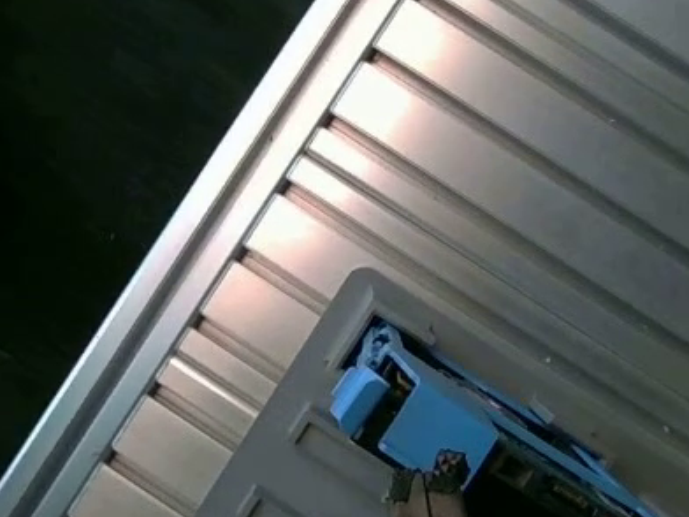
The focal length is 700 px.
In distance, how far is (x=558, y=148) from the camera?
33.9 cm

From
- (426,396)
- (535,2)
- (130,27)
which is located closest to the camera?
(426,396)

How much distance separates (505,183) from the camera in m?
0.341

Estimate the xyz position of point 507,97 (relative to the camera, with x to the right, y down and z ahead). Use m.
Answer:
(0.081, -0.080, 0.340)

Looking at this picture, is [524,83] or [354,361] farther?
[524,83]

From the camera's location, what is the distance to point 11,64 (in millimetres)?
1157

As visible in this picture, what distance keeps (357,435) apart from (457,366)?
0.468ft

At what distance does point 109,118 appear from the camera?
1145 millimetres

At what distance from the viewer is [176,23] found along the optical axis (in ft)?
3.720

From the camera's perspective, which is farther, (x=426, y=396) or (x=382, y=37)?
(x=382, y=37)

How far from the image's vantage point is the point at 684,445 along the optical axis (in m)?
0.342

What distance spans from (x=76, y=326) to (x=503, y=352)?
3.140ft

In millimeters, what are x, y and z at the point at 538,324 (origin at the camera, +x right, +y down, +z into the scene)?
(96, 32, 343)

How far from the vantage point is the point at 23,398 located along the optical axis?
3.802 ft

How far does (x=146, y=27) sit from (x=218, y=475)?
3.170ft

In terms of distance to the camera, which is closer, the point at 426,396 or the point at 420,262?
the point at 426,396

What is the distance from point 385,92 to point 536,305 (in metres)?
0.130

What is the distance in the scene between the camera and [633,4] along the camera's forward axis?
0.335 metres

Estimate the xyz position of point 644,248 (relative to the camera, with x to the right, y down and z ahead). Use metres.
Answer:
(0.149, -0.005, 0.339)

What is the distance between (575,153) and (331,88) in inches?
4.97

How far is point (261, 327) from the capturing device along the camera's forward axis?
1.144 ft

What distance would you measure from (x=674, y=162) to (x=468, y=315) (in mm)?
129

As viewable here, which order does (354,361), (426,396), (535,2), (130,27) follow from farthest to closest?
(130,27) → (535,2) → (354,361) → (426,396)
